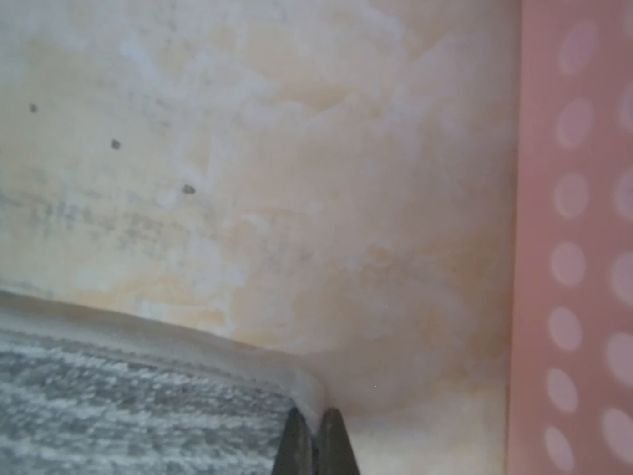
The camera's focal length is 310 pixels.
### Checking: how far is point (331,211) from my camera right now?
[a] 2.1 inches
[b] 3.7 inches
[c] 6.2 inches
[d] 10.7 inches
b

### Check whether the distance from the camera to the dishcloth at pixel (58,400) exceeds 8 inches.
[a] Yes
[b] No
b

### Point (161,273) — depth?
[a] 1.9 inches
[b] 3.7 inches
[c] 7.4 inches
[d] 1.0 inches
b

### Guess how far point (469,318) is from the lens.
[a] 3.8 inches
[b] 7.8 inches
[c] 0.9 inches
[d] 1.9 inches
a

